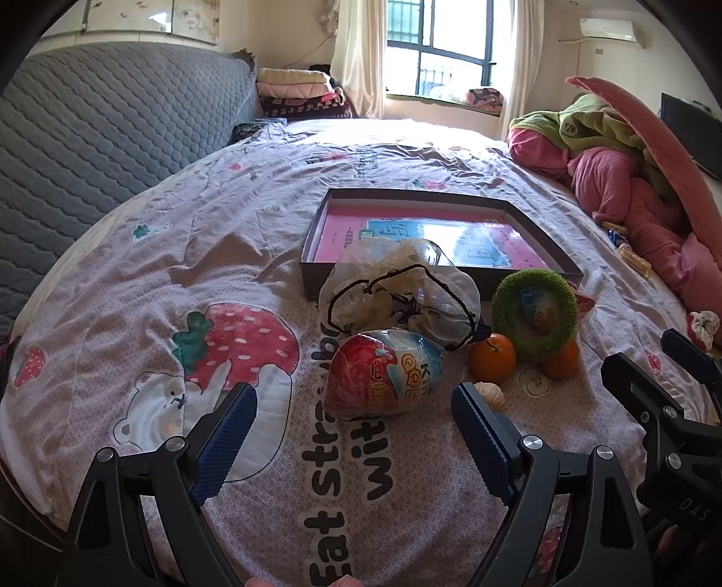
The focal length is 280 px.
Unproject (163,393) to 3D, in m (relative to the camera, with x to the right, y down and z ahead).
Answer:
(-0.145, 0.063, 0.165)

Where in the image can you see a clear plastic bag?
(402, 289)

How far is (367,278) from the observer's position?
0.179 metres

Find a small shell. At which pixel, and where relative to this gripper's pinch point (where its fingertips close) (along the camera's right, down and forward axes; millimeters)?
[492,395], offset (83, 18, 20)

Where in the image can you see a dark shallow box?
(316, 230)

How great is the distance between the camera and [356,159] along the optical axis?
23.09 inches

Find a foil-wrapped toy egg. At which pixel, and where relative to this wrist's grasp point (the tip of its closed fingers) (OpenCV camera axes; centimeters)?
(384,373), offset (1.4, -0.2, 1.1)

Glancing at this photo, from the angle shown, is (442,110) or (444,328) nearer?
(444,328)

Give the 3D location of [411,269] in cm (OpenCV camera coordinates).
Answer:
(3.4, -2.5, 16.9)

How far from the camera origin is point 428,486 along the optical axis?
13.2 cm

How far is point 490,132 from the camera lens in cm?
231.5

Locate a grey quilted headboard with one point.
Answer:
(104,136)

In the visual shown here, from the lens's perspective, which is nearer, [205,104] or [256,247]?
[256,247]

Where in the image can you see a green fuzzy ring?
(535,309)

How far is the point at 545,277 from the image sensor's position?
0.181m

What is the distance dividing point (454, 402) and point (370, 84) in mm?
2790

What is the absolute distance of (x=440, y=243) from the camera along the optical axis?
32.3cm

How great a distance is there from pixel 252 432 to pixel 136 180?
2.530 ft

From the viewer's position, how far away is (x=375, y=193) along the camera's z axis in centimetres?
40.2

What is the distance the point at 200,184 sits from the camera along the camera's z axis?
1.633 ft

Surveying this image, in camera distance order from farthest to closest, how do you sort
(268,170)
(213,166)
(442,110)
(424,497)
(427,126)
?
(442,110) → (427,126) → (213,166) → (268,170) → (424,497)

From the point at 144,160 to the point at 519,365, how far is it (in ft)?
3.080

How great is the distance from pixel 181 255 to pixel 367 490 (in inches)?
13.04
